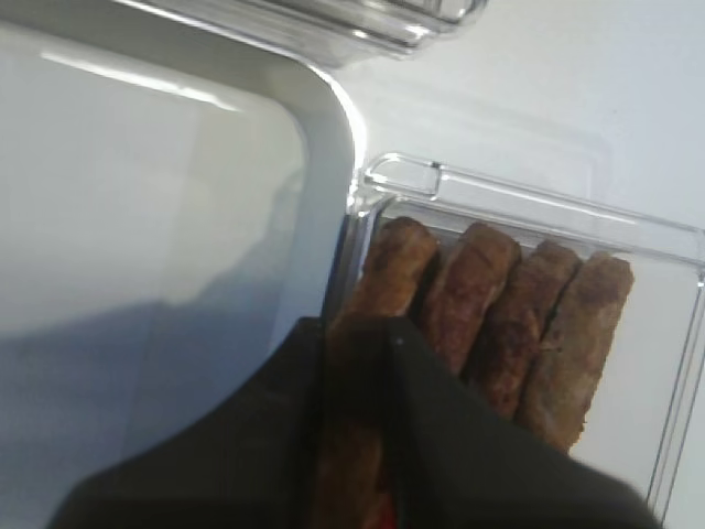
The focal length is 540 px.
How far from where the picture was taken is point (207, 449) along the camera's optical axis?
66 mm

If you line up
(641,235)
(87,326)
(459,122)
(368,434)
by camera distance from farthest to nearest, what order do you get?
(641,235), (459,122), (87,326), (368,434)

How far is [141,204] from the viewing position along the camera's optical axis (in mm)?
167

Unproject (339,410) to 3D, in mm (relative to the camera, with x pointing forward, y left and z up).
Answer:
(113, 3, -34)

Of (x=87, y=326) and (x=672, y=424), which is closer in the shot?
(x=87, y=326)

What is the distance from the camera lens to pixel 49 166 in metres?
0.158

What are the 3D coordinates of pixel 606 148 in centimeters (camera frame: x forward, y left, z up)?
(22.7, -10.5, 4.2)

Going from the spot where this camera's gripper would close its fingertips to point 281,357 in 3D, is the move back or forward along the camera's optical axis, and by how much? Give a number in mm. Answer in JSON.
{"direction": "back", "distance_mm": 23}

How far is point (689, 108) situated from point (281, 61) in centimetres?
18.9

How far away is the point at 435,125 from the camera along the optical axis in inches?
7.86

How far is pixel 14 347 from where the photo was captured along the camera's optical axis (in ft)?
0.526

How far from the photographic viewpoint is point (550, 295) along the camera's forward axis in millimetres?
152

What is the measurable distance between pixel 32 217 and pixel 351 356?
0.108 m

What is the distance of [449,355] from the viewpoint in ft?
0.432

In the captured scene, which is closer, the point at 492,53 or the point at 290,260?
the point at 290,260

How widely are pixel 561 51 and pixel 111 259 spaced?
183mm

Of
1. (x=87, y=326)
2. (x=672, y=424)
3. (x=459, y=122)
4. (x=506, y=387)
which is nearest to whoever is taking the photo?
(x=506, y=387)

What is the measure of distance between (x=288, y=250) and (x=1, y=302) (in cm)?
8.5

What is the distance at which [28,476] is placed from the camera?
166 mm

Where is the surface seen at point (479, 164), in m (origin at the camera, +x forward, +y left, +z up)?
(0.208, -0.048, 0.032)

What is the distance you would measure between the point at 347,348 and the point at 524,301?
5.7 cm

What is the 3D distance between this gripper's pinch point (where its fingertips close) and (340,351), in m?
0.012

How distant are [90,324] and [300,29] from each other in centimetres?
10.8

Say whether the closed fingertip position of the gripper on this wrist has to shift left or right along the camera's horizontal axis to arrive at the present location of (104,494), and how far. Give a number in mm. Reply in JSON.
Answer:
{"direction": "left", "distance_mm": 24}

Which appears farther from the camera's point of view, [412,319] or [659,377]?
[659,377]

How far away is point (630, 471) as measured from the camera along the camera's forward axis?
0.832ft

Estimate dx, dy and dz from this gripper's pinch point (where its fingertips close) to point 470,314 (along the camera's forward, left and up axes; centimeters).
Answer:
(1.5, -2.9, 1.6)
